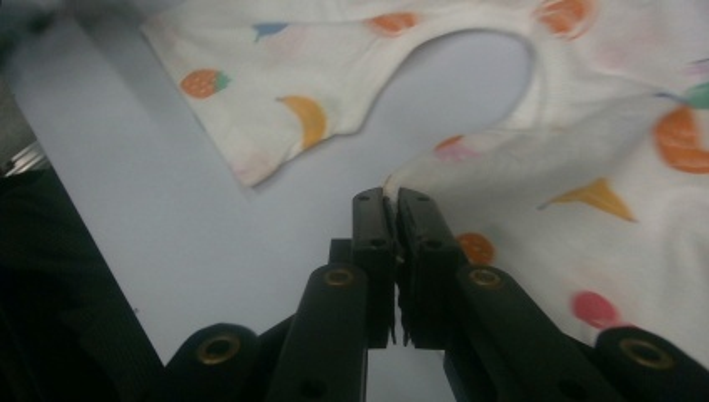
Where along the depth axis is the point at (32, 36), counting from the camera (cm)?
27.0cm.

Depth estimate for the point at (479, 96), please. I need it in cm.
18.5cm.

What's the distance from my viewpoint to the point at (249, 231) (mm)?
180mm.

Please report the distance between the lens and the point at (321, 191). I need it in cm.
18.1cm.

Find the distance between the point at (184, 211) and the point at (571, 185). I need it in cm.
18.3cm.

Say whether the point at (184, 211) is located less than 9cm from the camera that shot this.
No.

